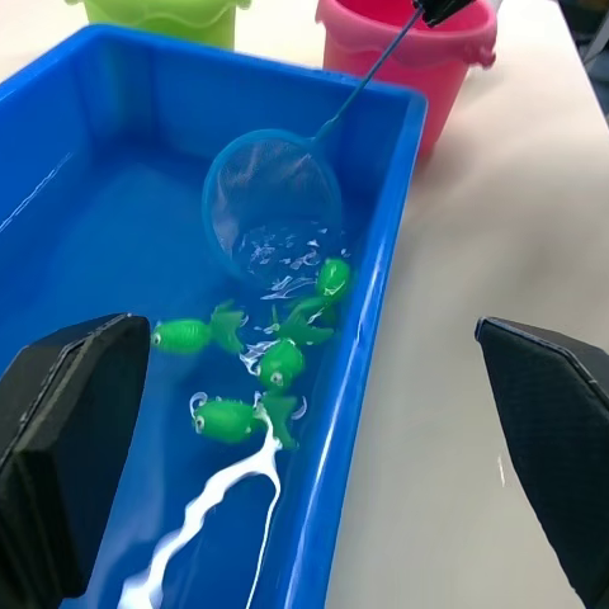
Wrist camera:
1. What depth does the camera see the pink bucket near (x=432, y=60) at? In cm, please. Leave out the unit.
26.5
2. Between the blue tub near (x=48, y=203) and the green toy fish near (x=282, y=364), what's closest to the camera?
green toy fish
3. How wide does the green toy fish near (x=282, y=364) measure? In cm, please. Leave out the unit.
1.9
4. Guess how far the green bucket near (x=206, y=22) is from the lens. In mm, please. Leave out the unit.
281
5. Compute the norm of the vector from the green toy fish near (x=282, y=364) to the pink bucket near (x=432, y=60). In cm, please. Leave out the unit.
19.0
